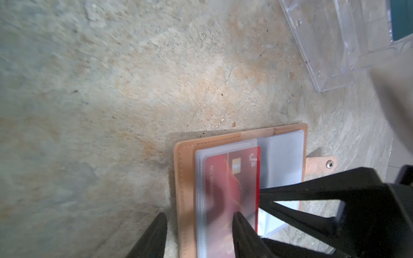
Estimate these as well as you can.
TCP approach distance the card holder at [184, 178] (millimetres):
16
the card holder at [184, 178] left-right offset relative to the gripper (millimetres):
left by 9
